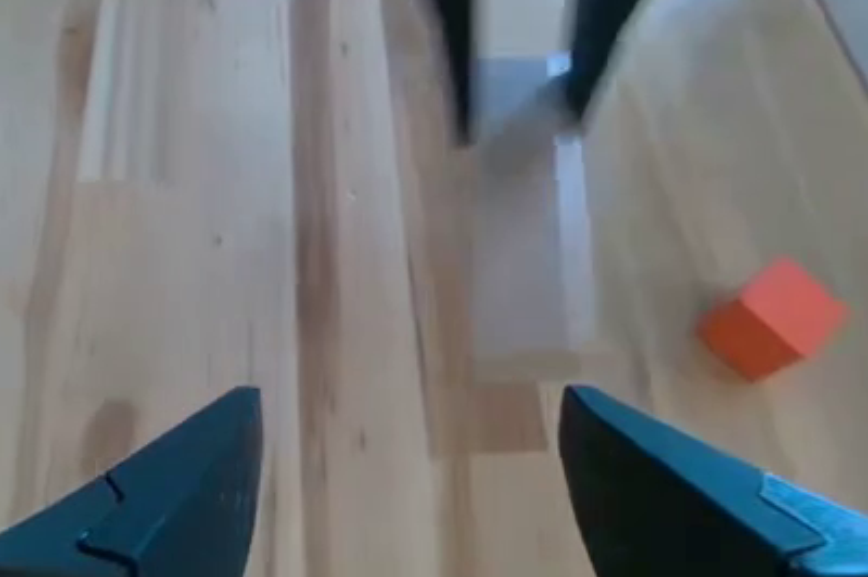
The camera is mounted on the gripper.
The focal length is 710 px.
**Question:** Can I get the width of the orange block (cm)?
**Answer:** 4.2 centimeters

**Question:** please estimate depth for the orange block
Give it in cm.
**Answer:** 24.7 centimeters

